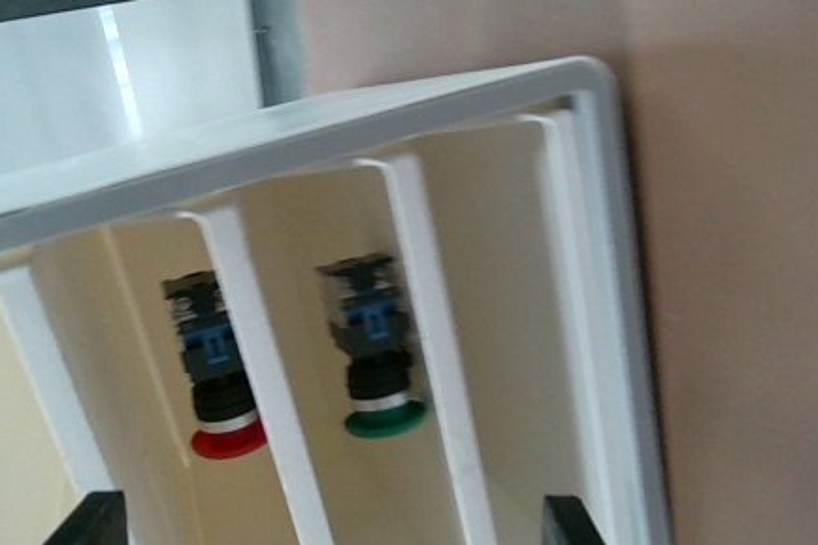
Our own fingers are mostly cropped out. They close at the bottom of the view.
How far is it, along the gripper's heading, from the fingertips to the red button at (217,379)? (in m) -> around 0.148 metres
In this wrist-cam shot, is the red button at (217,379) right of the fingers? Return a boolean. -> false
